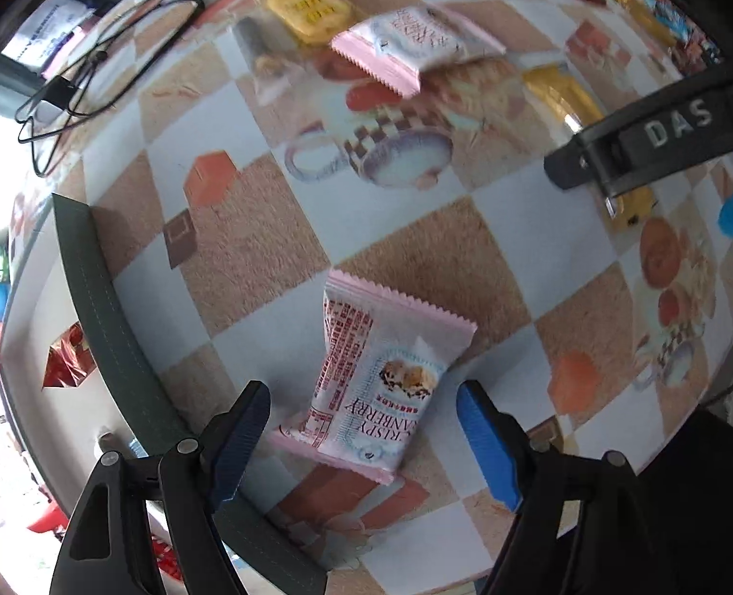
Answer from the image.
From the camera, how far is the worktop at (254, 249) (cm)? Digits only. 10.1
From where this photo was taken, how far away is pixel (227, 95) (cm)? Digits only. 10.2
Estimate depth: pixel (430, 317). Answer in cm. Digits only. 8.7
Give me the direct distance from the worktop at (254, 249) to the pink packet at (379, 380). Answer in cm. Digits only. 6.3
